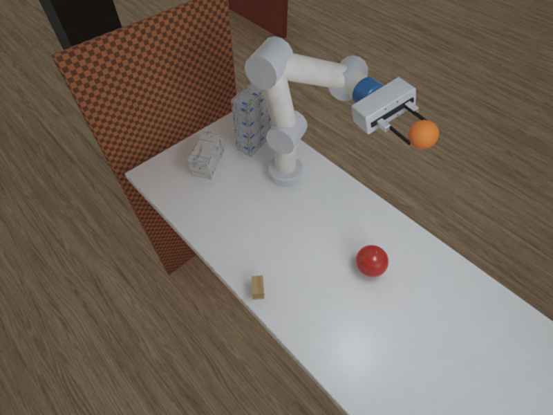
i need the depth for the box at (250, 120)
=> ~105.9 centimeters
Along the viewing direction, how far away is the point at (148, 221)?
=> ~149.0 centimeters
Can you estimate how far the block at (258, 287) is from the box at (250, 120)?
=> ~48.8 centimeters
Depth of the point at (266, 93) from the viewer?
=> ~88.6 centimeters
